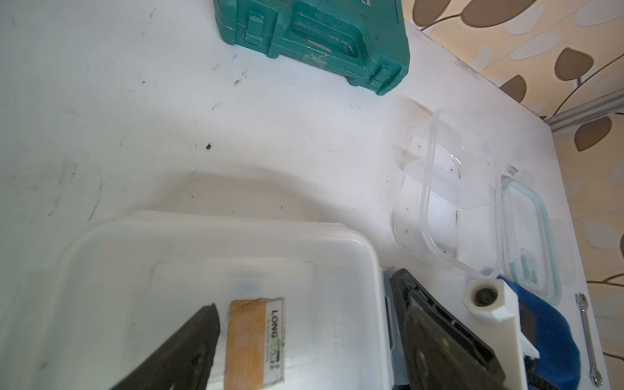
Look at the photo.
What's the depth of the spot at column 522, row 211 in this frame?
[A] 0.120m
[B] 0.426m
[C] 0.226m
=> B
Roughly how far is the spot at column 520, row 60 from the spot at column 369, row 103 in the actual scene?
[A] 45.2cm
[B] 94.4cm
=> A
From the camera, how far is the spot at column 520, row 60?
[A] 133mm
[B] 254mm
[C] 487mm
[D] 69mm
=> C
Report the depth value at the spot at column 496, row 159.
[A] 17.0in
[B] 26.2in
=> A
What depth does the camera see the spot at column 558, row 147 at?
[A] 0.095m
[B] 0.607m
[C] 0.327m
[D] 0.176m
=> B
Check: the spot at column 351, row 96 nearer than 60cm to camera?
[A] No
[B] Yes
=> B
